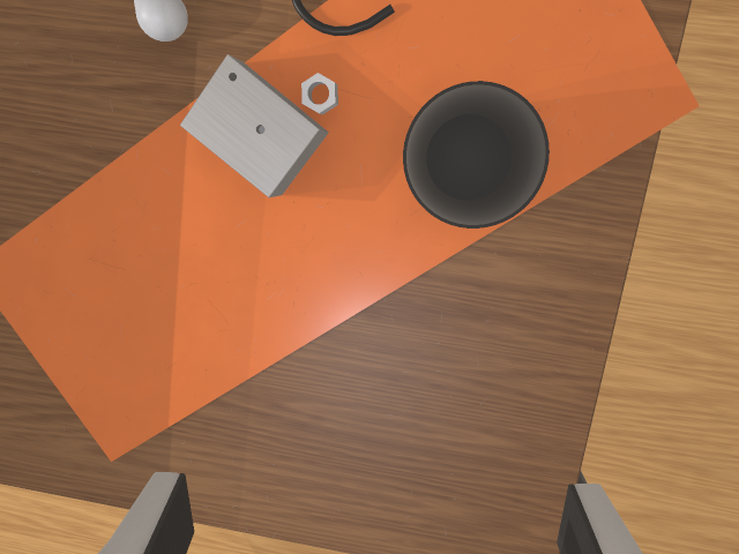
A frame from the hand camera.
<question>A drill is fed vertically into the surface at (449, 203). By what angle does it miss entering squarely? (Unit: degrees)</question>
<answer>75</answer>
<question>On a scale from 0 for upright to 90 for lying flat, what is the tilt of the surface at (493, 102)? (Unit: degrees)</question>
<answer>11</answer>
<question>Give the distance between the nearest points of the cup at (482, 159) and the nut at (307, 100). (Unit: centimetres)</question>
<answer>7</answer>
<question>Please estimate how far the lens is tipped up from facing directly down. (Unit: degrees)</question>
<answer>13</answer>
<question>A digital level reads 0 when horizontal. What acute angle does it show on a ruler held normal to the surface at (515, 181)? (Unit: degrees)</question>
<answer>14</answer>
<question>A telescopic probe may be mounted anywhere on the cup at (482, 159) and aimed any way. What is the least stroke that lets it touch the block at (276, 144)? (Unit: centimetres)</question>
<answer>7</answer>
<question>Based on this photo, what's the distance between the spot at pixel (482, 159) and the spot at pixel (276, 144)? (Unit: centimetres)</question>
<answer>16</answer>
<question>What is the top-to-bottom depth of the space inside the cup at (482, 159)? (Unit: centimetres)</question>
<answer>7</answer>
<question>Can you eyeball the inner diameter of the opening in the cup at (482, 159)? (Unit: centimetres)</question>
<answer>9</answer>
